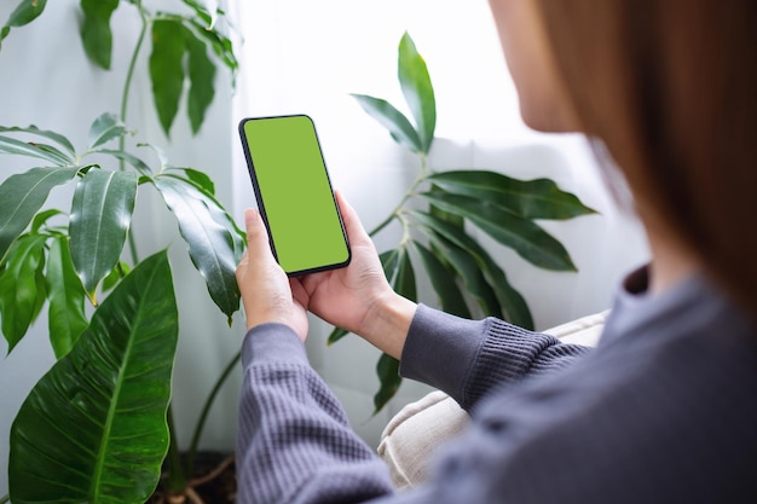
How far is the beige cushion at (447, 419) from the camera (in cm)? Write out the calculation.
Opposite edges: (392, 480), (609, 310)
Actual size ≈ 29.0 cm
Apparent size = √((609 - 392)² + (480 - 310)²) = 276 px
Focal length ≈ 690 px
Depth = focal length × actual size / apparent size = 690 × 29.0 / 276 = 72.5 cm
